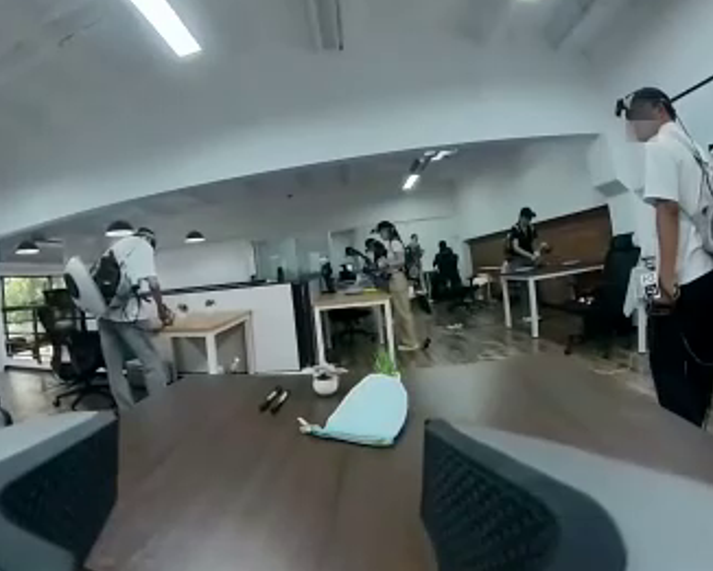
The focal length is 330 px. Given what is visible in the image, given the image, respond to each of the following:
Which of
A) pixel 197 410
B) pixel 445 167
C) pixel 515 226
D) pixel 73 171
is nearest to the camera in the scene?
pixel 197 410

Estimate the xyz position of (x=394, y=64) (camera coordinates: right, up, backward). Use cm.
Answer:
(49.2, 221.4, -301.5)

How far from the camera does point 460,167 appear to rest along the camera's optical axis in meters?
5.390

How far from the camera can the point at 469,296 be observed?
6.049m

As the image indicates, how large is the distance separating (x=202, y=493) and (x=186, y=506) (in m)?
0.036

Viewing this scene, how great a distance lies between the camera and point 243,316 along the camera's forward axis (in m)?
2.840

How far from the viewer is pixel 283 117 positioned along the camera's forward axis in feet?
9.942

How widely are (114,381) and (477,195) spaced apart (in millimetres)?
5555

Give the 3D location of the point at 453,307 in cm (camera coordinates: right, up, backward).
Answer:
(177.2, -40.1, -614.8)

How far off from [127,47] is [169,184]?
1525 mm

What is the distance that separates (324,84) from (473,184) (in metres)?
3.282

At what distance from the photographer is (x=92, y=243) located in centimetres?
433.3

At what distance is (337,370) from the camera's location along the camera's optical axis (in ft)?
2.721

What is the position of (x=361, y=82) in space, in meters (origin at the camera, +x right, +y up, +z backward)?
(0.141, 2.031, -3.023)

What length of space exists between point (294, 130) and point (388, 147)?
0.945 meters

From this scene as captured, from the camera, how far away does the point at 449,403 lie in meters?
0.737

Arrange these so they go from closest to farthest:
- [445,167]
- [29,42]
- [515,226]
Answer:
1. [29,42]
2. [515,226]
3. [445,167]

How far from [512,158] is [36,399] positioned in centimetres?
706.5

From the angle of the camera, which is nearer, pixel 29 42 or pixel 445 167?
pixel 29 42

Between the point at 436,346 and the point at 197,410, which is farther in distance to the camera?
the point at 436,346

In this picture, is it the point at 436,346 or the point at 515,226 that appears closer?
the point at 436,346

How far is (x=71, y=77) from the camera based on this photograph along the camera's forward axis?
2.259 meters

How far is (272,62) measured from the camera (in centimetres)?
295.8
